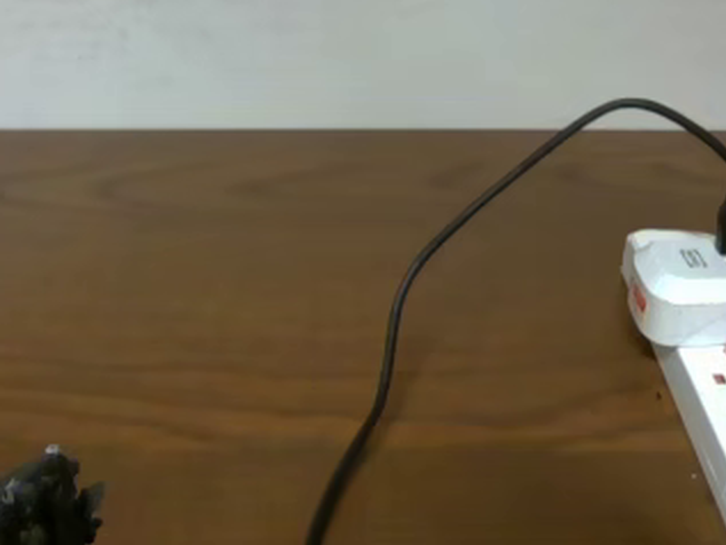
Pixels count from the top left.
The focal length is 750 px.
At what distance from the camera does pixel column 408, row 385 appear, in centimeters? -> 35.6 cm.
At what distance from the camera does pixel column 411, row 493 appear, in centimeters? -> 30.3 cm.
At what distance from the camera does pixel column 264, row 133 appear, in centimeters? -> 62.0 cm.
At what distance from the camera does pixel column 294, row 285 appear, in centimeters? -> 43.3 cm.
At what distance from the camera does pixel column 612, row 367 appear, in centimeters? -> 35.5 cm.
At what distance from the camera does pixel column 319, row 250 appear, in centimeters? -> 46.3 cm.
